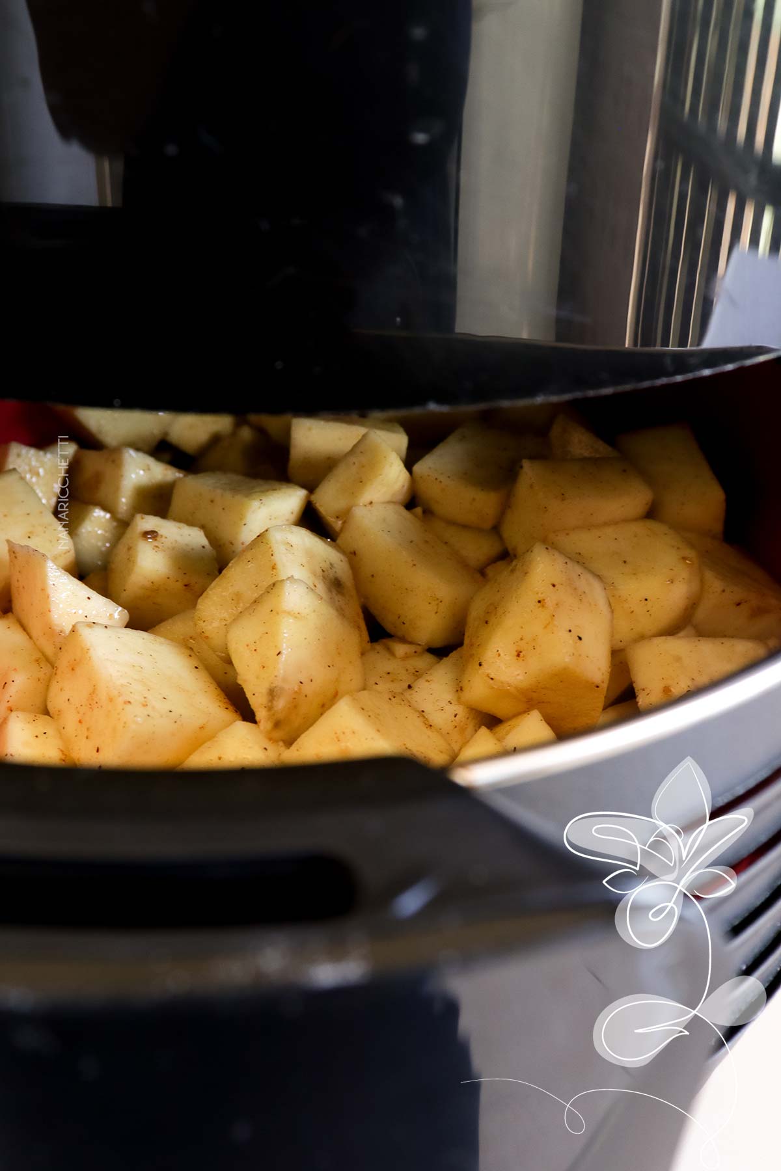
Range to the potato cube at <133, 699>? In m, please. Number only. 0.275
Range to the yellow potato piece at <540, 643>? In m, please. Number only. 0.290
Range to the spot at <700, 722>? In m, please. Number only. 0.227
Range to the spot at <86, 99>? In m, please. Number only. 0.220
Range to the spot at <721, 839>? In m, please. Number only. 0.240
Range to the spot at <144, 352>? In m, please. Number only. 0.221
